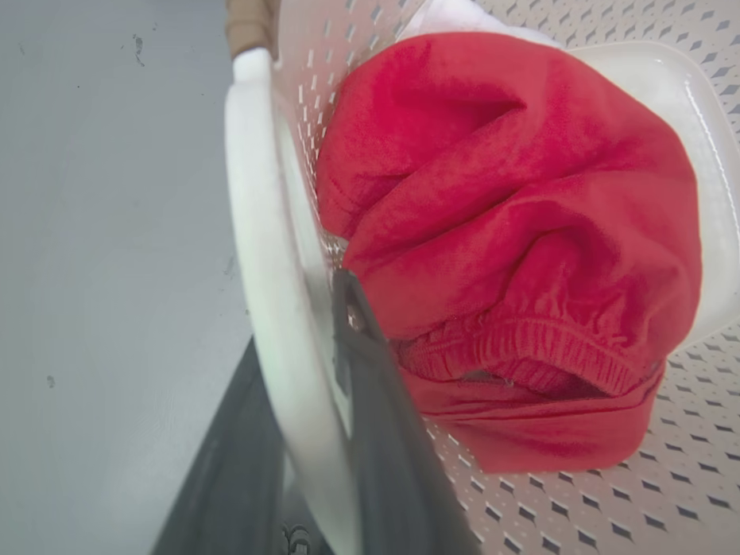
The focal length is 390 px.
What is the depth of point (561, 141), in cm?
16.1
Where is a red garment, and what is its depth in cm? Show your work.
Location: (508, 184)
Edge pixels: (501, 35), (519, 469)
Span in pixels = √((519 − 501)² + (469 − 35)²) = 434 px
Physical span ≈ 19.4 cm
Distance from the camera = focal length × physical span ÷ span in pixels = 390 × 19.4 ÷ 434 = 17.4 cm
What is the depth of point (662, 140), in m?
0.167
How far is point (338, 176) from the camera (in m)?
0.181
